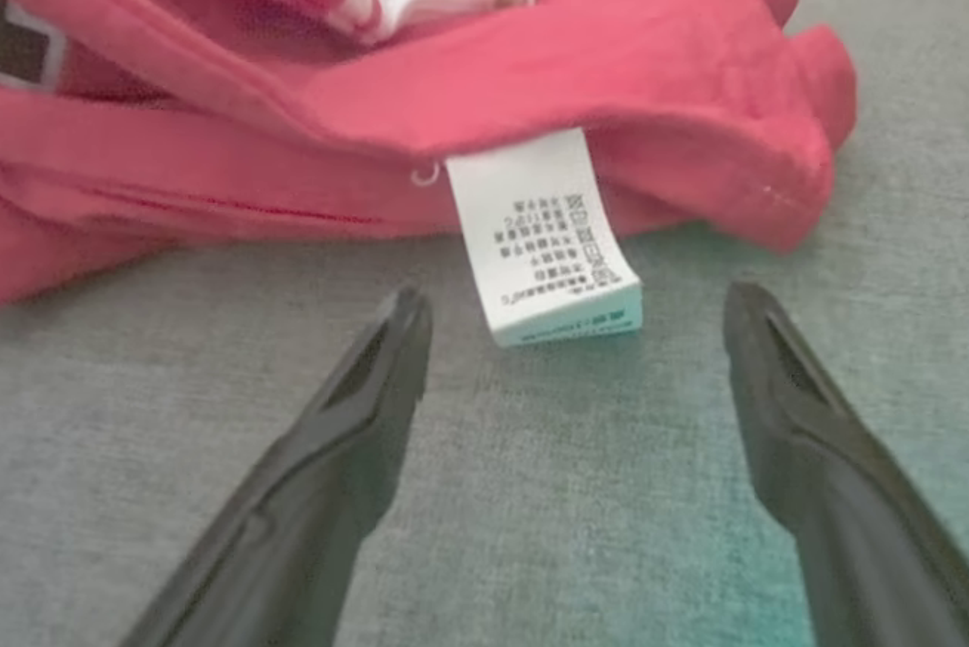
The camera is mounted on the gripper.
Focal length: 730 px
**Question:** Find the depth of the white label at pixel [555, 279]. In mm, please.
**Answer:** Around 121 mm.

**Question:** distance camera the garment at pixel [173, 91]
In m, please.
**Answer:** About 0.128 m from the camera.

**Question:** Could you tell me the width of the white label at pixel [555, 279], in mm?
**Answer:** Roughly 25 mm.

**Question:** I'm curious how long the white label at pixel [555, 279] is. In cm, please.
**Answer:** Roughly 3.5 cm at its longest.

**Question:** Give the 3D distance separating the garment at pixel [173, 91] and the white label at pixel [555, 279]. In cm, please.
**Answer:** About 7.6 cm, straight-line.

